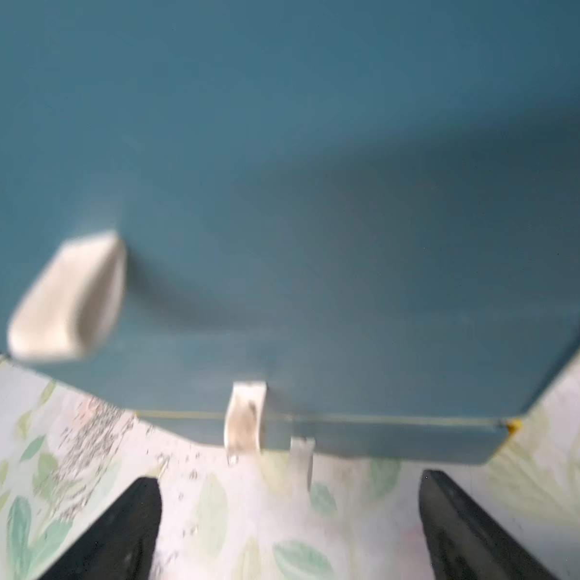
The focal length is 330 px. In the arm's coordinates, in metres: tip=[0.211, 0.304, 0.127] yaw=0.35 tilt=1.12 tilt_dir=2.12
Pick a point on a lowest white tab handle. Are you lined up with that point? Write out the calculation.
Lowest white tab handle: at (65, 317)
Where the gripper would land if it went straight down: (359, 515)
Error right in the picture ≈ -0.005 m
Error up in the picture ≈ 0.012 m
Picture right, in the arm's axes = (cos(yaw), sin(yaw)) = (cos(0.35), sin(0.35)) = (0.939, 0.343)
Picture up, in the arm's axes = (-sin(yaw), cos(yaw)) = (-0.343, 0.939)
Move = error right * picture right + error up * picture up = -0.005 * (0.939, 0.343) + 0.012 * (-0.343, 0.939) = (-0.009, 0.010) m
Goal = tip + move = (0.211, 0.304) + (-0.009, 0.010) = (0.202, 0.314) m
Length of the move = sqrt((-0.009)^2 + 0.010^2) = 0.013 m
Lined up (within 0.02 m)? 0.013 < 0.02, so yes
